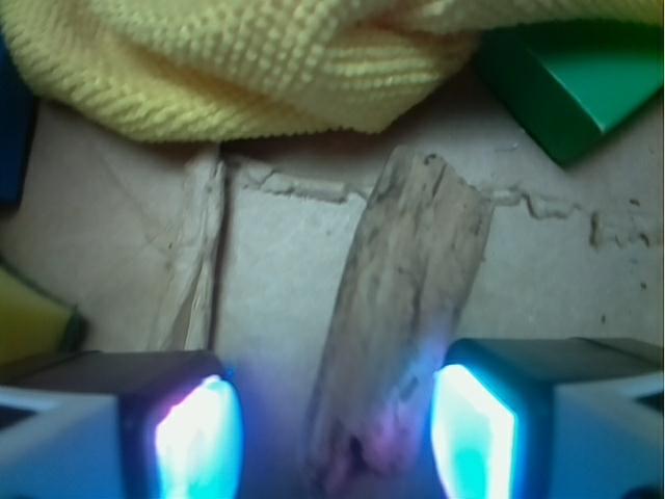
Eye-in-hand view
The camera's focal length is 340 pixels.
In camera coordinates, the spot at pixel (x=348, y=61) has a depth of 0.048 meters.
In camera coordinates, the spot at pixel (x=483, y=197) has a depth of 0.068 meters.
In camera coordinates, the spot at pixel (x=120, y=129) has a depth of 0.061 meters.
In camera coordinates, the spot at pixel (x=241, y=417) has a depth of 0.066 meters.
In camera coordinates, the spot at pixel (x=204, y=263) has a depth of 0.069 meters.
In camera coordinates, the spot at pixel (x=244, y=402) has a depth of 0.067 meters.
